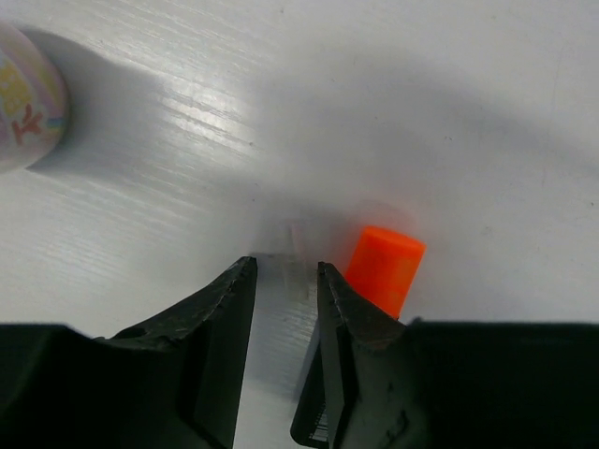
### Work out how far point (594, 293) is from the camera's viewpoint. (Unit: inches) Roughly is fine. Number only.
6

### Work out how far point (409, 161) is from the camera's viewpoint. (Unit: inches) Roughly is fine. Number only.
6

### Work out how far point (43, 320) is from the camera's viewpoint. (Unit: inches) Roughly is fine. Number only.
6

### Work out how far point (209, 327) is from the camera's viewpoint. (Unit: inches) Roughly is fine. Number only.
3

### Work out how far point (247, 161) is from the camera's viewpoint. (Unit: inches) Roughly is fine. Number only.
6

